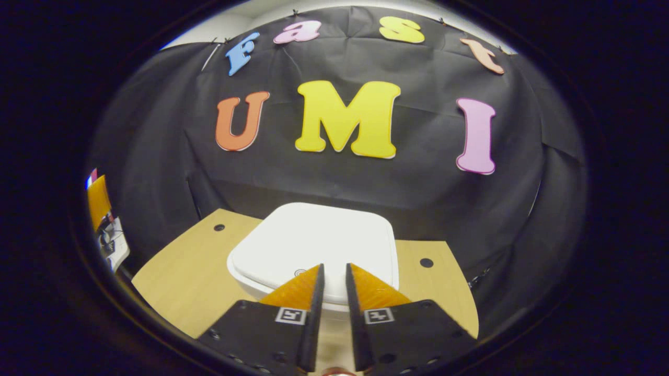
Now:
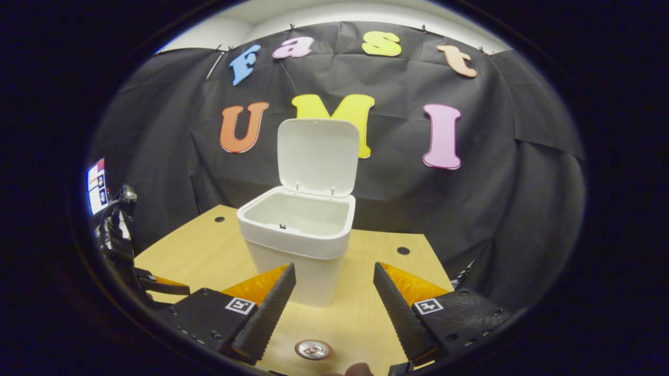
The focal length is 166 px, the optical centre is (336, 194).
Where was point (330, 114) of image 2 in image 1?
[346, 103]
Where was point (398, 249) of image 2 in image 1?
[421, 261]
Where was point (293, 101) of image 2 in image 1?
[300, 89]
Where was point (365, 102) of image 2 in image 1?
[389, 91]
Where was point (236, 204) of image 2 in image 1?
[238, 209]
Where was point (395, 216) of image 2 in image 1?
[419, 224]
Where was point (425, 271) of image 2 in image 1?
[448, 287]
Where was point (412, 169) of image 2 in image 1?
[443, 173]
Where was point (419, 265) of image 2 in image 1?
[443, 280]
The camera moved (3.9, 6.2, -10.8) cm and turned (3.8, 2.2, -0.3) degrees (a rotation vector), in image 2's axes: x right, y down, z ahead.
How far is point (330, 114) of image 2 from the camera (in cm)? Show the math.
In image 1: (346, 103)
Lens distortion: too large to triangulate
Estimated depth ≈ 60.1 cm
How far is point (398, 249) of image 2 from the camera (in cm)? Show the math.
In image 1: (421, 261)
Lens distortion: too large to triangulate
Estimated depth ≈ 58.8 cm
